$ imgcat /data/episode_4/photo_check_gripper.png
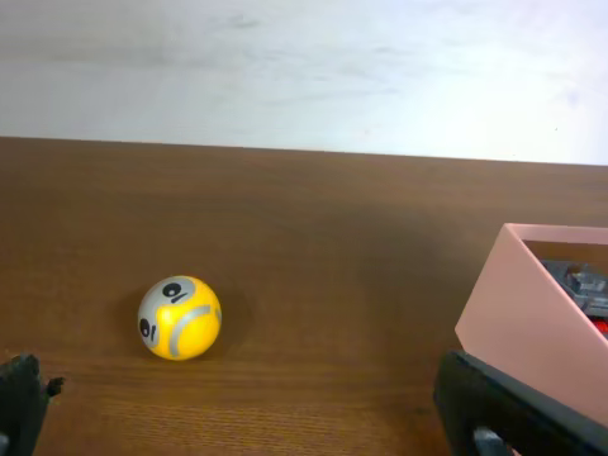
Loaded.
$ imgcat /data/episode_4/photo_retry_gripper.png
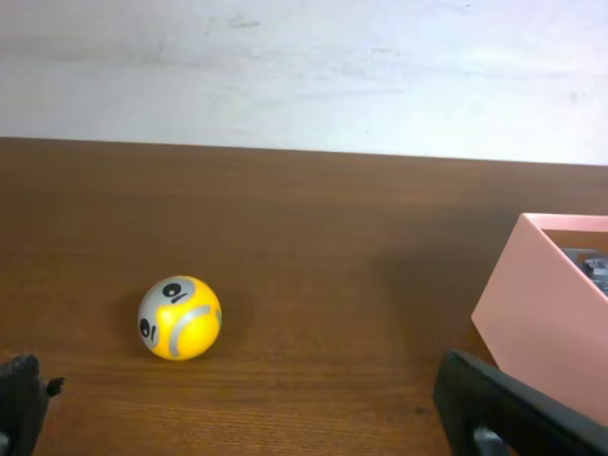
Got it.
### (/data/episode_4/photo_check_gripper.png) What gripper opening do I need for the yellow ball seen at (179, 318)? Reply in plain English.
The breadth of the yellow ball seen at (179, 318) is about 0.057 m.

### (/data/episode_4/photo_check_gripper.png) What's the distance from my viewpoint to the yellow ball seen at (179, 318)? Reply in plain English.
The camera is separated from the yellow ball seen at (179, 318) by 0.273 m.

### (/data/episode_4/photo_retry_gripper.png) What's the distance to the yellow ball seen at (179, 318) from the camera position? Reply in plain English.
The yellow ball seen at (179, 318) sits 0.267 m from the camera.

